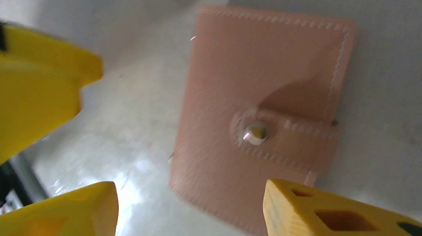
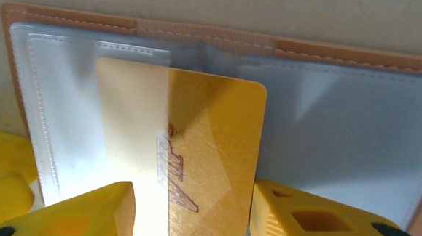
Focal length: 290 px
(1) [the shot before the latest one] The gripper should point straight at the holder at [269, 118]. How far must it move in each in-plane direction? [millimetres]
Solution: right by 34 millimeters / up by 7 millimeters
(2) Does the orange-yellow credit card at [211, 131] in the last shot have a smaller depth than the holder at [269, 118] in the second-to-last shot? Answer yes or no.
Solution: yes
